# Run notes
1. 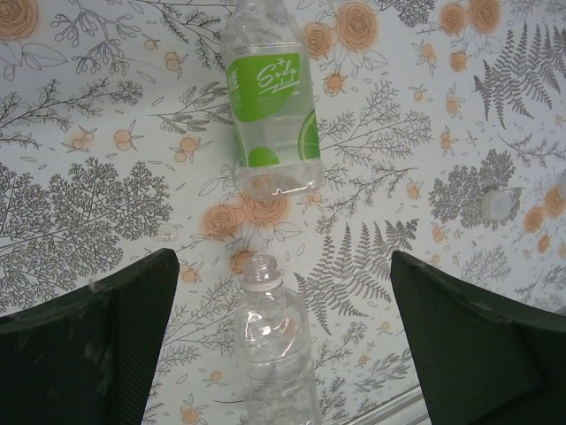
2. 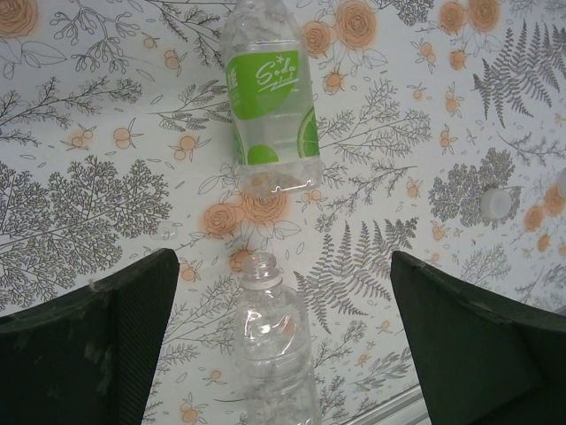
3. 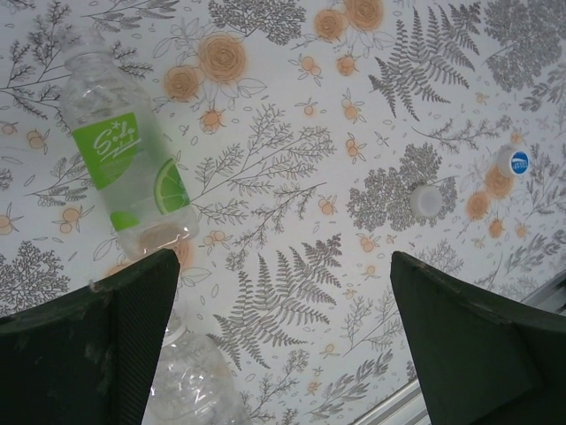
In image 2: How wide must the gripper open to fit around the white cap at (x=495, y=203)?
To fit around the white cap at (x=495, y=203), the fingers should spread 0.035 m.
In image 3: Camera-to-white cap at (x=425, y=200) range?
Seen from the camera, the white cap at (x=425, y=200) lies at a depth of 0.350 m.
